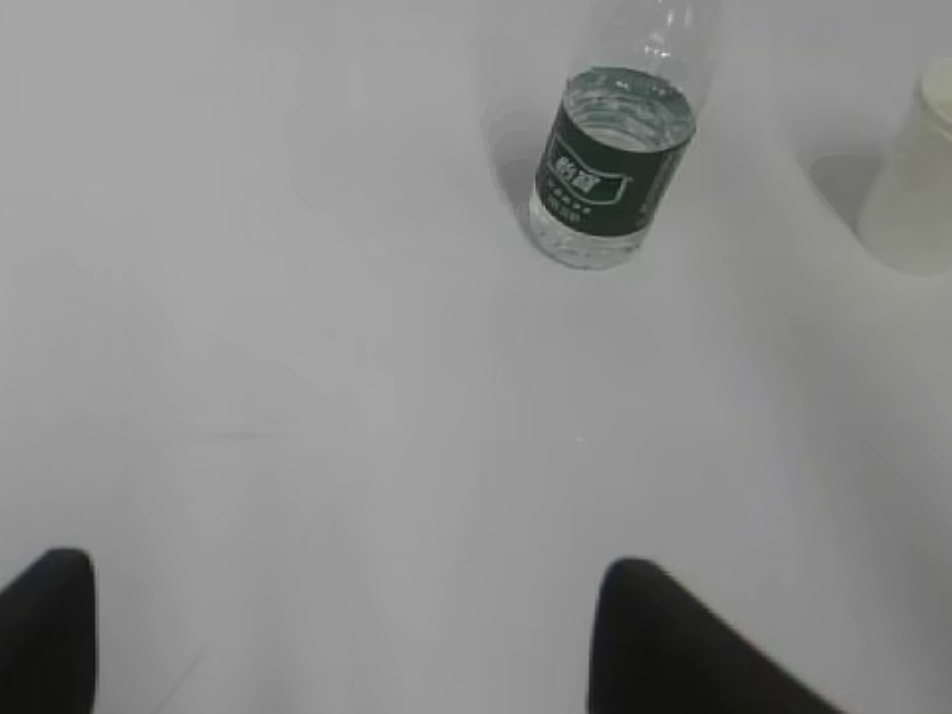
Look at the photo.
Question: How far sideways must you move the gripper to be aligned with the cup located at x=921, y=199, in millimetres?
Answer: Right: 264 millimetres.

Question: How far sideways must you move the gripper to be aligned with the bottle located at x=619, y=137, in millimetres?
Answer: Right: 112 millimetres.

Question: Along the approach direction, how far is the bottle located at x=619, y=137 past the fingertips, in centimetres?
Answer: Around 31.0 centimetres.

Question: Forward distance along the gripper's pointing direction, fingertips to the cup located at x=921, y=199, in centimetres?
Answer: Around 35.0 centimetres.

